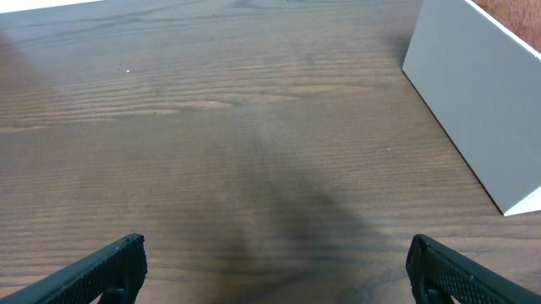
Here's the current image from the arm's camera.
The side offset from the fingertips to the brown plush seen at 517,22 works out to 182mm to the right.
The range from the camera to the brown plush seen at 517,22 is 201mm.
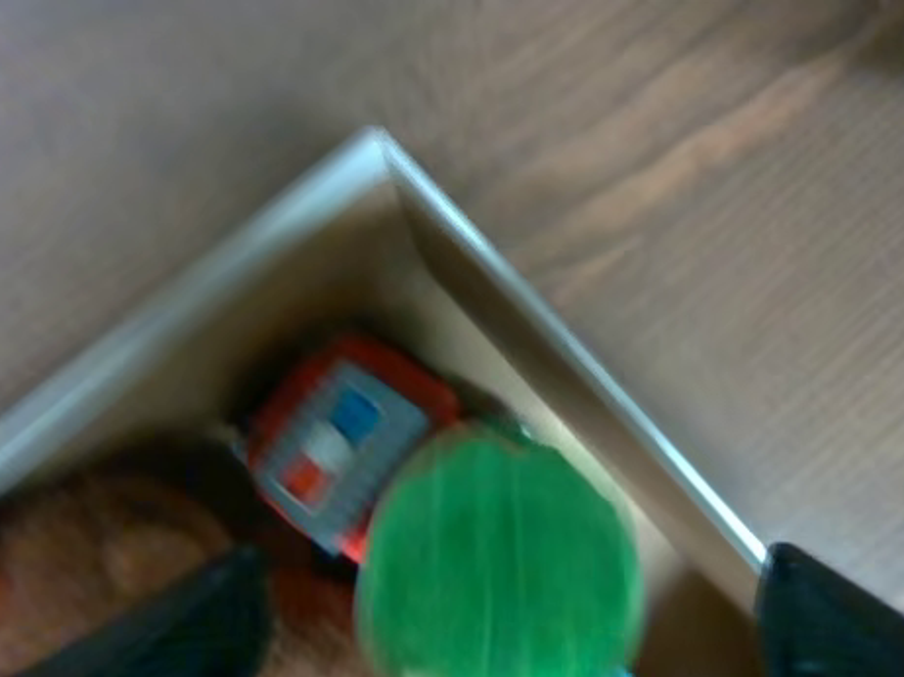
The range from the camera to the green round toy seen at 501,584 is 112mm.
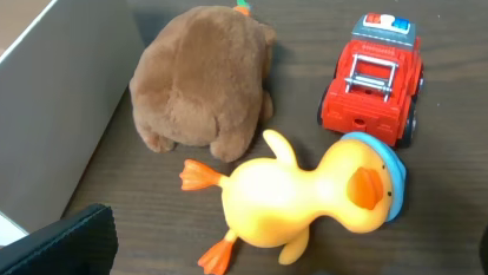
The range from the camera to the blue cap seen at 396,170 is 211mm.
